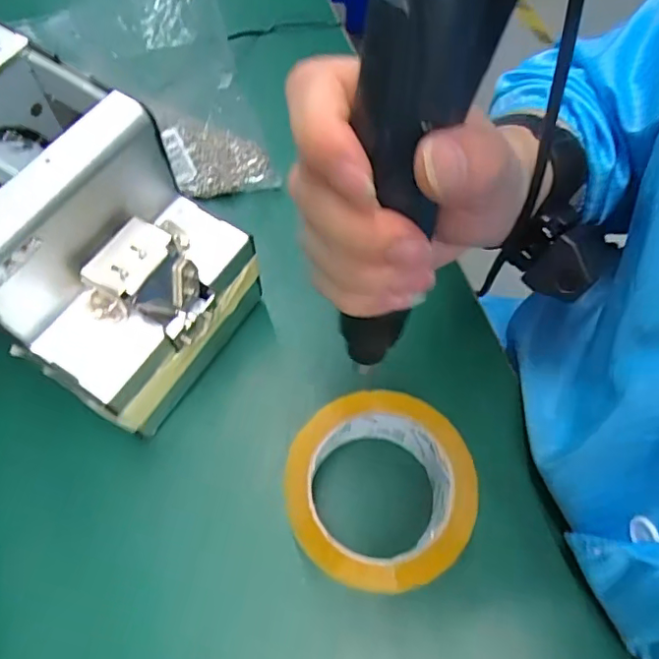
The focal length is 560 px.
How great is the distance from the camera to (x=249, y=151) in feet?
1.468

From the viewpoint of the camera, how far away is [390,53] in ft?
0.518

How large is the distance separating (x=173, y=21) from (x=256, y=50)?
172mm

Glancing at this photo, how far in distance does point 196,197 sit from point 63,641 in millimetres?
307

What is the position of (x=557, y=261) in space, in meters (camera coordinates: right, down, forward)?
(0.118, -0.035, 0.287)

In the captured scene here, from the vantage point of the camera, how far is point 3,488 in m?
0.338

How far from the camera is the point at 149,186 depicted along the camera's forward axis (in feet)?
1.080

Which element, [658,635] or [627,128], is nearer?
[658,635]

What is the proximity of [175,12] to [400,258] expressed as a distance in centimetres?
25.0

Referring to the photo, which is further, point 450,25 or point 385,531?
point 385,531

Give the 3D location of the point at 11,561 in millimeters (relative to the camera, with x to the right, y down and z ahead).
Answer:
(-186, 136, 326)

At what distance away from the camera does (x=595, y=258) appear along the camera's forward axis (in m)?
0.307

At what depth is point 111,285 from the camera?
11.32 inches

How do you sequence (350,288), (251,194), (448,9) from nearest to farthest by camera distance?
(448,9)
(350,288)
(251,194)

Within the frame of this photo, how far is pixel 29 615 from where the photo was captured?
0.317 meters

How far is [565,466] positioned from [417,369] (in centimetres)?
11.6

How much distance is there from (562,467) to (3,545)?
1.067 feet

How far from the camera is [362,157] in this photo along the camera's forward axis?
0.559 ft

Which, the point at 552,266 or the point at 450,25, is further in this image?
the point at 552,266

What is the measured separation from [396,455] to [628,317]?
0.158 meters

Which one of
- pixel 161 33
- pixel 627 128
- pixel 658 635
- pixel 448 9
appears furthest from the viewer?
pixel 161 33

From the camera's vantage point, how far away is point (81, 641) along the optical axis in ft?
1.031

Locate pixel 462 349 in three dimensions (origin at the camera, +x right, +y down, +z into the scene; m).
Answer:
(0.094, 0.014, 0.391)
